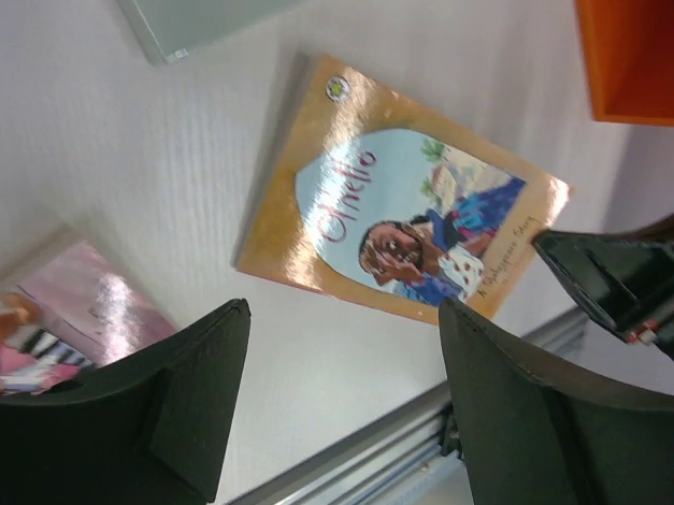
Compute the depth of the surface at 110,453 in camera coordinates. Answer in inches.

I'd say 2.5 inches.

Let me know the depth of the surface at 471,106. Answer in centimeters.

Maybe 34.1 centimeters.

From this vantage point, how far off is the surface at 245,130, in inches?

It's 8.9 inches away.

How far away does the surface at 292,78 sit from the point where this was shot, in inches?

Estimated at 9.2 inches.

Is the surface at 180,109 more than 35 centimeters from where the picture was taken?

Nope.

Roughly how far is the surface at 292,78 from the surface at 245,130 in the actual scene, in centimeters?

4.0 centimeters

